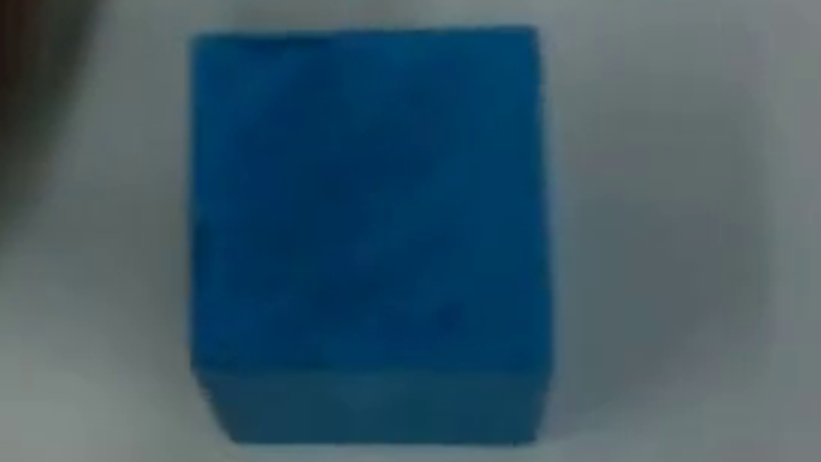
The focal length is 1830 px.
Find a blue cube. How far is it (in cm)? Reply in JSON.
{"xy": [363, 234], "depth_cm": 25.0}
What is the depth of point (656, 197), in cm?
29.9
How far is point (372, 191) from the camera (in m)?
0.252
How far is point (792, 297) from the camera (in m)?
0.293
